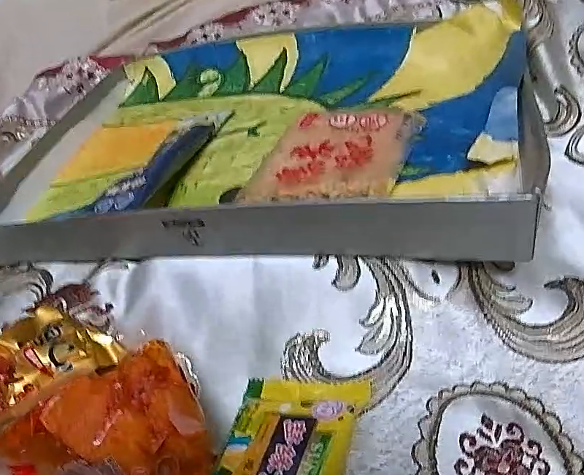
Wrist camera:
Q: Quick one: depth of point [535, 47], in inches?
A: 14.1 in.
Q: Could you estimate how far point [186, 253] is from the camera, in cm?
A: 28.4 cm.
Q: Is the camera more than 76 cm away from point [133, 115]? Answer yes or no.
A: No.
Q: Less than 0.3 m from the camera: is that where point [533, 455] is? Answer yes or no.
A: Yes.
